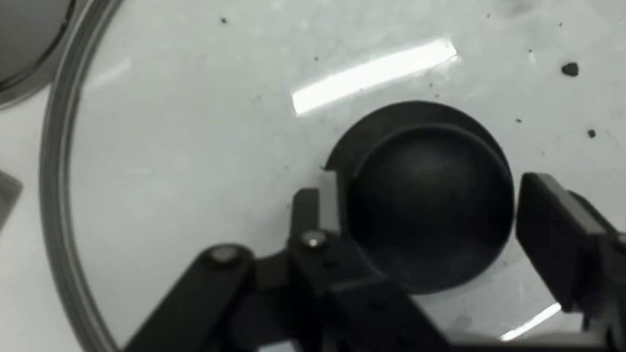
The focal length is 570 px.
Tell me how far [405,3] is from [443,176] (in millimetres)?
84

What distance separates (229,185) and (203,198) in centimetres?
1.1

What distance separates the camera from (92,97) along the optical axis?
217 mm

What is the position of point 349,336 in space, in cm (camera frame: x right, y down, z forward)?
(0.6, 2.7, 9.7)

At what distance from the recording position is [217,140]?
21.7 centimetres

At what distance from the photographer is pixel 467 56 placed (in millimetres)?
211

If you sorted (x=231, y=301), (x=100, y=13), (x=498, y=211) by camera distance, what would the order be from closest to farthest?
(x=231, y=301) → (x=498, y=211) → (x=100, y=13)

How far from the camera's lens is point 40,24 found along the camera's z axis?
21.4 centimetres

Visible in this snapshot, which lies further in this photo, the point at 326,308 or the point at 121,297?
the point at 121,297

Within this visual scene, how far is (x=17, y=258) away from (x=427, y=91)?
17.2cm

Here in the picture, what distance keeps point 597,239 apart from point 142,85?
0.163m

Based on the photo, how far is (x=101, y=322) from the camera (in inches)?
8.83

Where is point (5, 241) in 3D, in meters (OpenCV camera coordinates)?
(-0.120, 0.025, 0.227)

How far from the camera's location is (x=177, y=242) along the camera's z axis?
222 mm

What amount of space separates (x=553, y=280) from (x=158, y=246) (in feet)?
0.469

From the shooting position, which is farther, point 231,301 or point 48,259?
point 48,259

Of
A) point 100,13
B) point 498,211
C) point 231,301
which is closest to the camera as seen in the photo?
point 231,301

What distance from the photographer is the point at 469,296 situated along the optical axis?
0.221m

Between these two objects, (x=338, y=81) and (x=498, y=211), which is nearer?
(x=498, y=211)

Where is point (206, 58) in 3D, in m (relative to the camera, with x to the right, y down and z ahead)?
(-0.040, -0.044, 0.214)

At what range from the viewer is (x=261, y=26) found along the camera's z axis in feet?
0.696

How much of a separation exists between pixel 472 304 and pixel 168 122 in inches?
5.34

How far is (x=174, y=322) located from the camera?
0.099 meters
